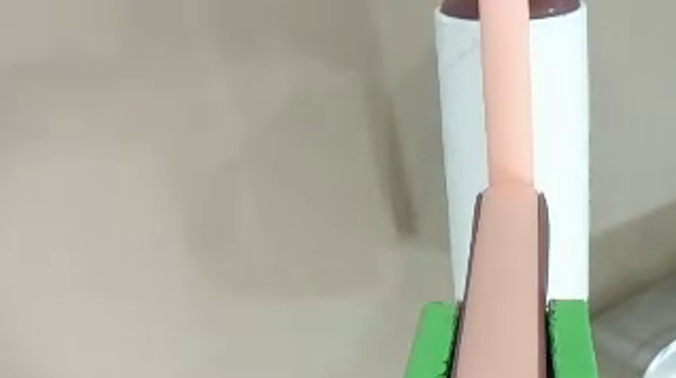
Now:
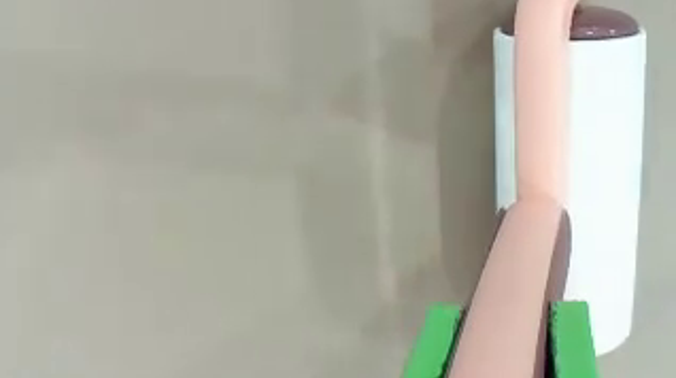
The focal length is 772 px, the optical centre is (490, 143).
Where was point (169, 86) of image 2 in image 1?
out of view
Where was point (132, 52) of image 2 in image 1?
out of view
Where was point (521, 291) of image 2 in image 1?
moved
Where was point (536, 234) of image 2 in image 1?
moved
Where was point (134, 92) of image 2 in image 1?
out of view
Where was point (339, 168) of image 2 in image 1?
out of view
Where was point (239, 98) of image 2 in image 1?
out of view
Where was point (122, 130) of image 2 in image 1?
out of view
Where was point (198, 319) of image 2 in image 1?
out of view
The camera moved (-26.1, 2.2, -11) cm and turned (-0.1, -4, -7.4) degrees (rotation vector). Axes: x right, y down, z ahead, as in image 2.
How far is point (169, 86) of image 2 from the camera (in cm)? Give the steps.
In image 1: out of view, so can't triangulate
Depth by eye ≈ 19.3 cm
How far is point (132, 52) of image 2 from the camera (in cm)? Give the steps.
In image 1: out of view, so can't triangulate
Depth by eye ≈ 18.6 cm
